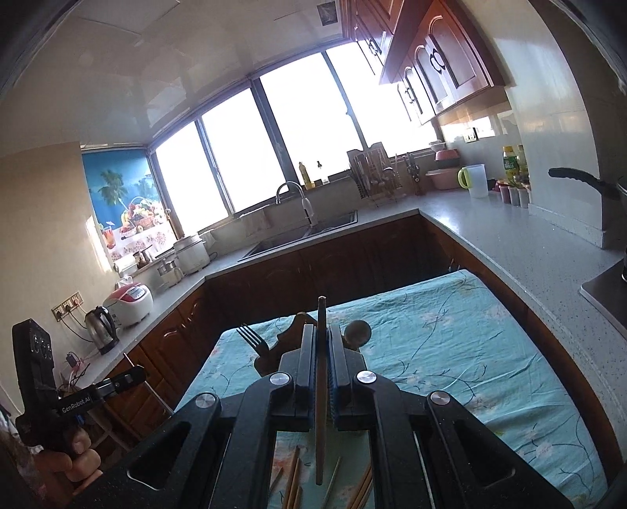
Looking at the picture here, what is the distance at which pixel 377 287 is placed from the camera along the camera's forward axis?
138.2cm

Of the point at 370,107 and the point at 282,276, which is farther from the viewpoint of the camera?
the point at 370,107

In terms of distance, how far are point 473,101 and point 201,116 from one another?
221.0cm

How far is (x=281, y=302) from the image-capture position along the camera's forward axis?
4.983 feet

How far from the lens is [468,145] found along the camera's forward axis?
4.007 ft

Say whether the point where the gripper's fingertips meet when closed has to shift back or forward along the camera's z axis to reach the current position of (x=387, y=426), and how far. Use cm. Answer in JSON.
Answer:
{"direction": "back", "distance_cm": 7.7}

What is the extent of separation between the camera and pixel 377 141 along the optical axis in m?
1.700

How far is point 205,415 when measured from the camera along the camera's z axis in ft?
0.179

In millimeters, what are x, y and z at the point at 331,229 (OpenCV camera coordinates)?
(73, -222, 1360)

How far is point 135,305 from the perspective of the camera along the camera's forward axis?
3.411 feet

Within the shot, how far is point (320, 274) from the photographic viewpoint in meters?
1.407

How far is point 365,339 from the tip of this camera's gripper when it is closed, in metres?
0.183

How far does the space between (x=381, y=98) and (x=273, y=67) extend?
97.2 cm

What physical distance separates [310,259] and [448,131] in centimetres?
144.4

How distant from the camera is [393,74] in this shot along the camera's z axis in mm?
1193

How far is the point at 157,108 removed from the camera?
4.596ft

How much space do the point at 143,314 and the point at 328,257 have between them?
1.139 m

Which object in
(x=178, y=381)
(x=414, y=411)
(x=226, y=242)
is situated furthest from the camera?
(x=226, y=242)

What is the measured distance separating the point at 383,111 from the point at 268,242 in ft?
4.663

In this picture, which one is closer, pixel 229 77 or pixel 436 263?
pixel 436 263

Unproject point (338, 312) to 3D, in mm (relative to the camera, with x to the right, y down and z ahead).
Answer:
(54, 116, 633)

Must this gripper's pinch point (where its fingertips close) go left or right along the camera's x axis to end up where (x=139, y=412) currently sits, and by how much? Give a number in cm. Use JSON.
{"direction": "left", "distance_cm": 84.6}

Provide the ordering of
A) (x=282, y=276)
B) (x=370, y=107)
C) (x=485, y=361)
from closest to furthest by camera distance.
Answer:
(x=485, y=361)
(x=282, y=276)
(x=370, y=107)

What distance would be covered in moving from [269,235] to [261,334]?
4.446 feet

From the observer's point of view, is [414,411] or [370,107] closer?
[414,411]

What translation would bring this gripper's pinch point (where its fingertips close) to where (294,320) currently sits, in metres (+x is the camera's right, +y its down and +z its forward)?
(-0.035, 0.037, 0.210)

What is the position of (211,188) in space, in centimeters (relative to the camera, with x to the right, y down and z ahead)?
(-101.5, -75.8, 204.5)
